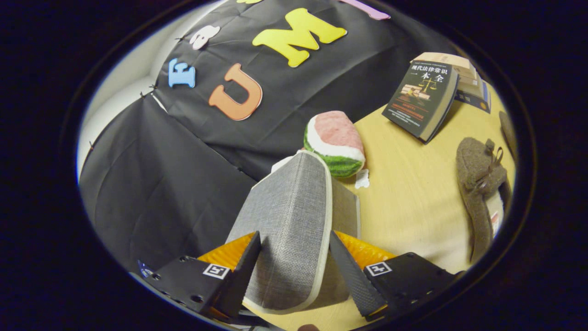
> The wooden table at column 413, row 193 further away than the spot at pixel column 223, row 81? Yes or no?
No
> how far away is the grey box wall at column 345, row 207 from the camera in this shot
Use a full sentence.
The grey box wall at column 345, row 207 appears at a camera distance of 9.2 inches.
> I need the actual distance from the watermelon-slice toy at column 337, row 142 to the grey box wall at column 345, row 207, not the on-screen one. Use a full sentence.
The grey box wall at column 345, row 207 lies at a distance from the watermelon-slice toy at column 337, row 142 of about 6.8 inches.
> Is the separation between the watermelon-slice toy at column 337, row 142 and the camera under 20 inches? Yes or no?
Yes
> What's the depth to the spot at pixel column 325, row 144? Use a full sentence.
The estimated depth of the spot at pixel column 325, row 144 from the camera is 13.7 inches.
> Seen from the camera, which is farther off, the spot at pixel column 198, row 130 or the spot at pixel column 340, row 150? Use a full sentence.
Ranking the spot at pixel column 198, row 130 and the spot at pixel column 340, row 150 by depth, the farther comes out as the spot at pixel column 198, row 130.
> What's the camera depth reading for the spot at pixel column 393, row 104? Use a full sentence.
The spot at pixel column 393, row 104 appears at a camera distance of 12.7 inches.
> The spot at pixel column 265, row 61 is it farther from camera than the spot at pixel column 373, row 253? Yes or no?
Yes
